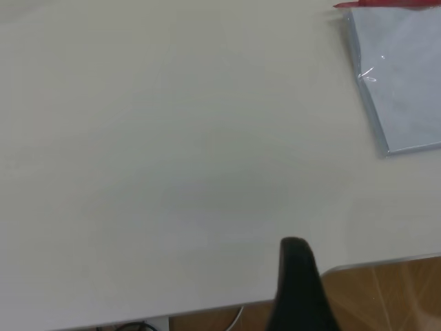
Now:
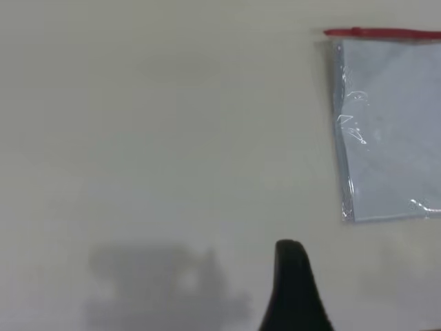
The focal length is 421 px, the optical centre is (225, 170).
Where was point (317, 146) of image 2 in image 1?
[343, 96]
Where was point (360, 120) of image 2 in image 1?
[379, 71]
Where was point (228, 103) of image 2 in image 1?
[258, 72]
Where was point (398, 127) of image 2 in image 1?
[416, 72]
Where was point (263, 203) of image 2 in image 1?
[300, 146]
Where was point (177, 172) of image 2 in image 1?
[219, 129]
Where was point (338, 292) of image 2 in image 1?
[384, 216]
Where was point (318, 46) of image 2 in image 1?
[331, 23]
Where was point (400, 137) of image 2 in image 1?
[419, 80]
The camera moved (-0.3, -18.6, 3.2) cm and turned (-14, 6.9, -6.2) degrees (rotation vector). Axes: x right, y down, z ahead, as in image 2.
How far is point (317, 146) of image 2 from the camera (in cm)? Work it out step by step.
Same point in image 1: (343, 96)
Lens distortion: small
Corrected for the turn = (343, 96) rotated by (14, -6.9, 6.2) degrees = (309, -2)
Parallax in y = -2 - 146 = -148 px
Pixels from centre = -2 - 170 = -172 px
Depth = (focal length * move down - pixels from centre * move ahead) / parallax = (421 * (-18.6) - (-172) * 3.2) / (-148) = (-7830.6 - (-550.4)) / (-148) = -7280.2 / (-148) = 49.2 cm
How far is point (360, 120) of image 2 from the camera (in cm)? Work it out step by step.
Same point in image 1: (379, 71)
Lens distortion: small
Corrected for the turn = (379, 71) rotated by (14, -6.9, 6.2) degrees = (350, -24)
Parallax in y = -24 - 120 = -144 px
Pixels from centre = -24 - 170 = -194 px
Depth = (focal length * move down - pixels from centre * move ahead) / parallax = (421 * (-18.6) - (-194) * 3.2) / (-144) = (-7830.6 - (-620.8)) / (-144) = -7209.8 / (-144) = 50.1 cm
